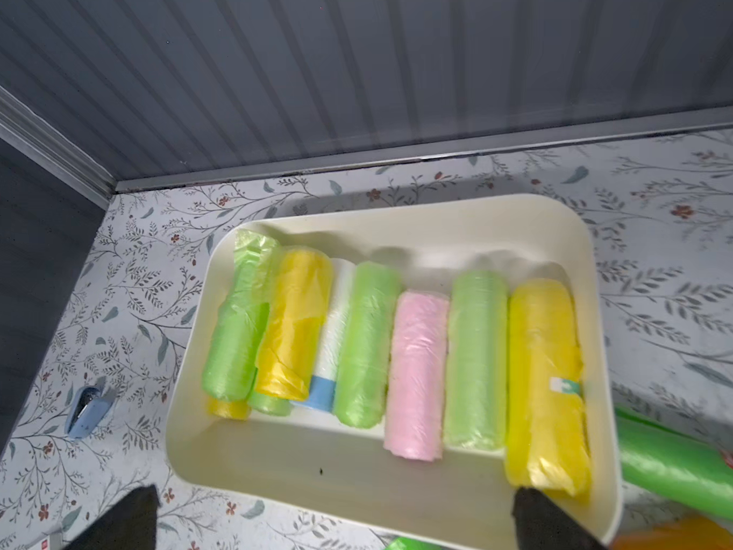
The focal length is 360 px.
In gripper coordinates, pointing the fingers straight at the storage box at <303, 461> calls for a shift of 38 mm left and 209 mm down.
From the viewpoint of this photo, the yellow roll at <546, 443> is 262 mm away.
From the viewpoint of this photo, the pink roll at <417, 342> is 321 mm away.
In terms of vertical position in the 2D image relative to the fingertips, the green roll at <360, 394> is further up.
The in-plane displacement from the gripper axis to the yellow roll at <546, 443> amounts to 149 mm right and 115 mm down.
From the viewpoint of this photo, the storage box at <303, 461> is 365 mm away.
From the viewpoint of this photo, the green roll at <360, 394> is 319 mm away.
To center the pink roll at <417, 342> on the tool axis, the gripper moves 68 mm right and 85 mm down.
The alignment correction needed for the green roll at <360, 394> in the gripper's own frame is 17 mm right and 123 mm down.
